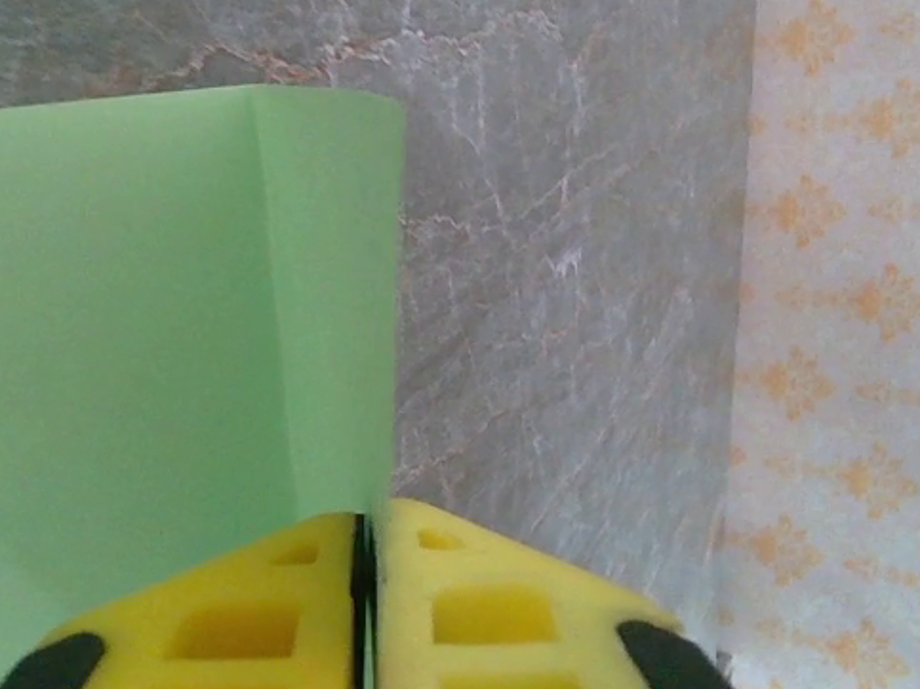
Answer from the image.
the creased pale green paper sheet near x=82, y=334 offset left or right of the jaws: left: 5.5 cm
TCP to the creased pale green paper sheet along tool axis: 4.7 cm
